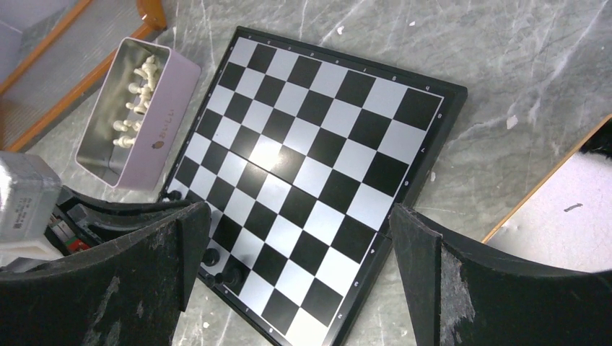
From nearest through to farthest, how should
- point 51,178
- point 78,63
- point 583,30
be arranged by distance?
point 51,178 → point 583,30 → point 78,63

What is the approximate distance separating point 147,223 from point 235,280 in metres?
0.102

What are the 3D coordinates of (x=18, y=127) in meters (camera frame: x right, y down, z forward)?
(-0.591, -0.088, 0.625)

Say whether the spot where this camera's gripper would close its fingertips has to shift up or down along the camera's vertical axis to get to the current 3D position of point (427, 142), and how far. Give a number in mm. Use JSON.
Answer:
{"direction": "up", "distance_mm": 43}

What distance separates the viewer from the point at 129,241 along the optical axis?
9.7cm

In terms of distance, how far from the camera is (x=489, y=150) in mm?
257

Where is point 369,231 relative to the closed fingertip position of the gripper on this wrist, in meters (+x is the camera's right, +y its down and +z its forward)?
(0.056, 0.034, 0.123)

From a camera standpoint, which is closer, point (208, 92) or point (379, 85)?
point (379, 85)

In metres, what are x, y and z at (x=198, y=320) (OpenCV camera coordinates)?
(-0.129, 0.170, 0.355)

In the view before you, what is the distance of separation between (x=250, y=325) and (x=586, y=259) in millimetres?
283

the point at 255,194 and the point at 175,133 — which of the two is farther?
the point at 175,133

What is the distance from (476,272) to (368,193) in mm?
207

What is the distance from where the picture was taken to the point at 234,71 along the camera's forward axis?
37.6cm

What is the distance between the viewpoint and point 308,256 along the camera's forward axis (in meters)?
0.292

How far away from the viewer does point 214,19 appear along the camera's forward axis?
43.2 cm

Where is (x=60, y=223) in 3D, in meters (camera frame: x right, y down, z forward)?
(-0.175, 0.036, 0.216)

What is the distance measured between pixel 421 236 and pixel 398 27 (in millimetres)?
269

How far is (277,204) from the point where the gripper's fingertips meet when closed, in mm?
171

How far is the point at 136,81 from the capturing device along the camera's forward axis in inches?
18.47

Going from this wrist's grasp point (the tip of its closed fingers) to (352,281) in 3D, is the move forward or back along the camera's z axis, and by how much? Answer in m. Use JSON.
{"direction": "forward", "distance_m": 0.122}

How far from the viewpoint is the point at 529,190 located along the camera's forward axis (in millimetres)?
240

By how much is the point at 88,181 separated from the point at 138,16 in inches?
10.80

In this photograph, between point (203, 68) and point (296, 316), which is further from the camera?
point (203, 68)

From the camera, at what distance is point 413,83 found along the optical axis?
27.8 centimetres

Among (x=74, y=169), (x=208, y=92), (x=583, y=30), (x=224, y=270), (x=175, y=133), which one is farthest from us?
(x=74, y=169)

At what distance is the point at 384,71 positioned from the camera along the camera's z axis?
0.292 meters
